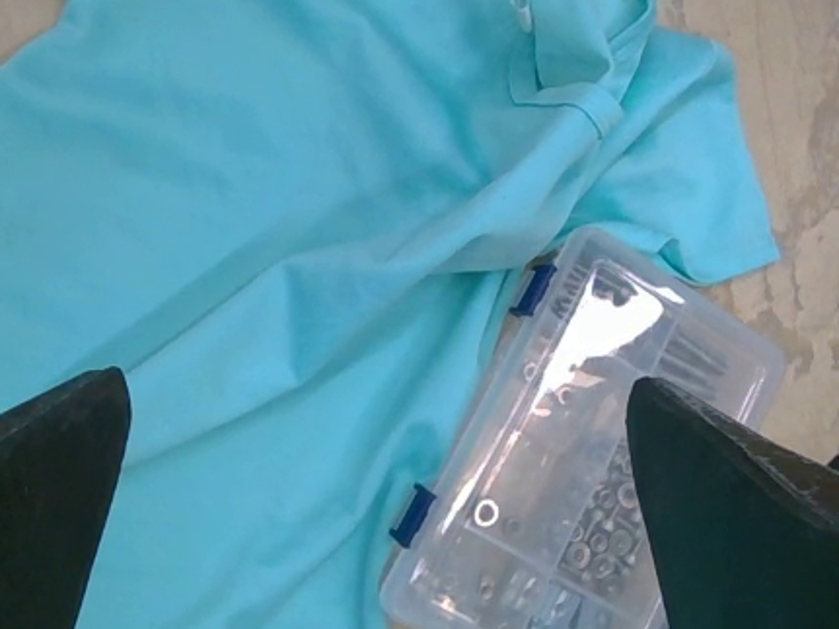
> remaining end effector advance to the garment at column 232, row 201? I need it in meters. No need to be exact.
0.20 m
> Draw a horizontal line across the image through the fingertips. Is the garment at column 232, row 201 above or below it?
above
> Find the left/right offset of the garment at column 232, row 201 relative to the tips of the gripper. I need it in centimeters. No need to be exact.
left 8 cm
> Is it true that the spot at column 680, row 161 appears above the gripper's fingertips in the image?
yes
